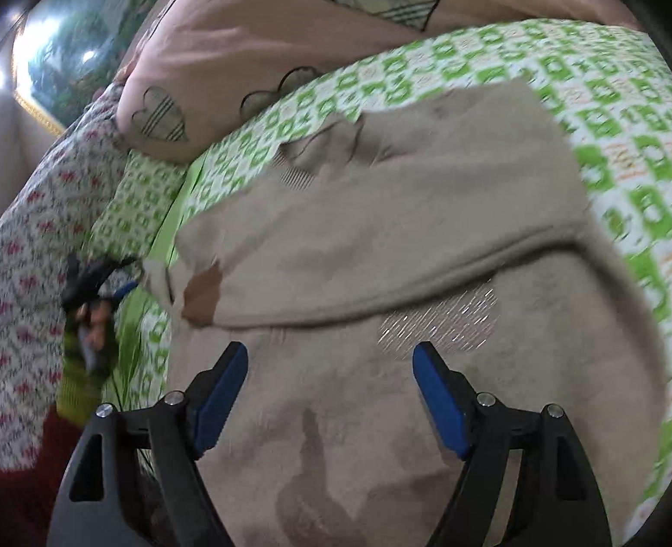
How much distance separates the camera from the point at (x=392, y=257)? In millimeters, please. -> 206 millimeters
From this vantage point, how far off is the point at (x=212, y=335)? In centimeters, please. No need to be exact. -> 29 centimeters
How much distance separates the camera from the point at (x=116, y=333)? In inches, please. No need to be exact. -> 21 inches
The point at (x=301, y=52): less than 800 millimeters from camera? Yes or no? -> Yes
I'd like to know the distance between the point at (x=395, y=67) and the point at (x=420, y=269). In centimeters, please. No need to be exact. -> 35 centimeters
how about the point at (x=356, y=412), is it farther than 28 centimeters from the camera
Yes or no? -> No
